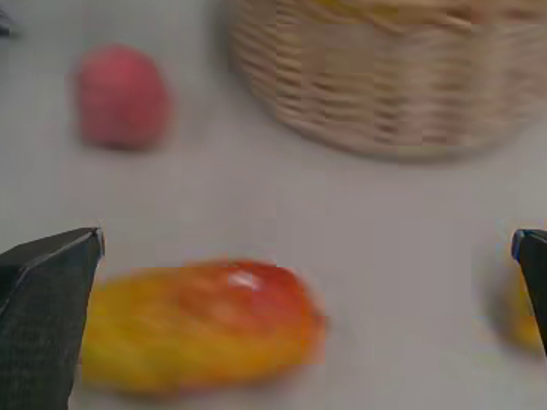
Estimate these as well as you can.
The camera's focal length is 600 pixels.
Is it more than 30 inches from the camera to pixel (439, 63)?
No

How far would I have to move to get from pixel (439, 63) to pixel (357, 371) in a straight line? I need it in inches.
5.8 inches

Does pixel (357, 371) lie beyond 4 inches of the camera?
Yes

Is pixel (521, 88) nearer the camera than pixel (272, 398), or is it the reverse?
Pixel (272, 398)

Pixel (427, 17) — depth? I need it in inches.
10.6 inches

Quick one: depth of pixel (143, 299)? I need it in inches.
9.7 inches

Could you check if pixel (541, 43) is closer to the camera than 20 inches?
Yes

